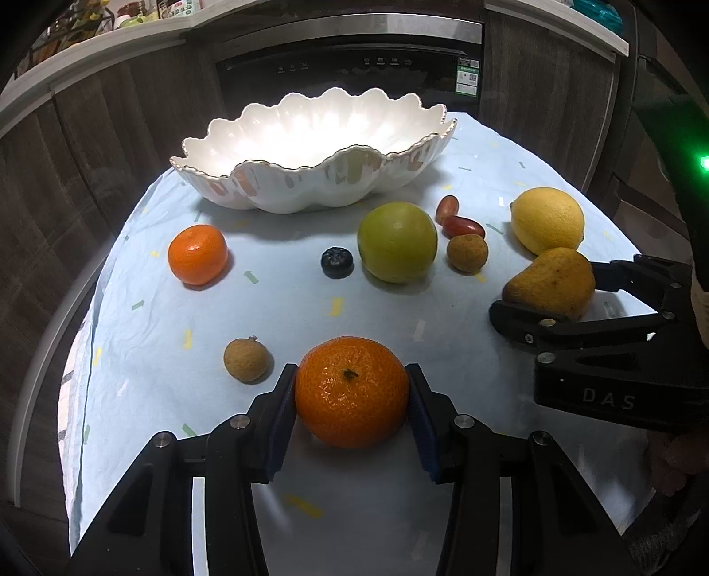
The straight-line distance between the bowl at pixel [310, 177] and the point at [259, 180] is 3 centimeters.
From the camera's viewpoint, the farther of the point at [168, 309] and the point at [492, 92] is the point at [492, 92].
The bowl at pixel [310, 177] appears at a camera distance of 16 centimeters.
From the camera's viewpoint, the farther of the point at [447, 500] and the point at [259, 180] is the point at [259, 180].
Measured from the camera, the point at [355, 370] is 9 centimeters away.
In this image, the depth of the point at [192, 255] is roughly 16 centimeters.
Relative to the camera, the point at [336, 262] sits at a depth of 17 centimeters.
